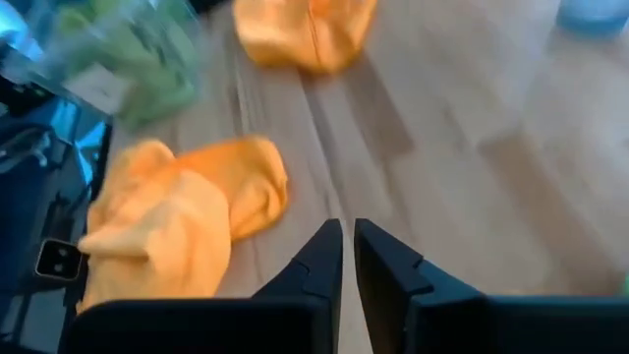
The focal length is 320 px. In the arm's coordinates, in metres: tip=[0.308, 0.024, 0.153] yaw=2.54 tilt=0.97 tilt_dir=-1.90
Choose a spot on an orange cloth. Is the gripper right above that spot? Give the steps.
Orange cloth: at (307, 33)
Spot straight below the gripper: (414, 309)
Offset right in the image ≈ -0.076 m
Offset up in the image ≈ 0.316 m
Image right, in the arm's axes = (cos(yaw), sin(yaw)) = (cos(2.54), sin(2.54)) = (-0.824, 0.566)
Image up, in the arm's axes = (-sin(yaw), cos(yaw)) = (-0.566, -0.824)
Move = offset right × image right + offset up × image up = -0.076 × (-0.824, 0.566) + 0.316 × (-0.566, -0.824) = (-0.116, -0.303) m
Target = tip + move = (0.308, 0.024) + (-0.116, -0.303) = (0.192, -0.279) m
Length of the move = √((-0.116)² + (-0.303)²) = 0.324 m
Lined up (within 0.02 m)? 0.324 ≥ 0.02, so no
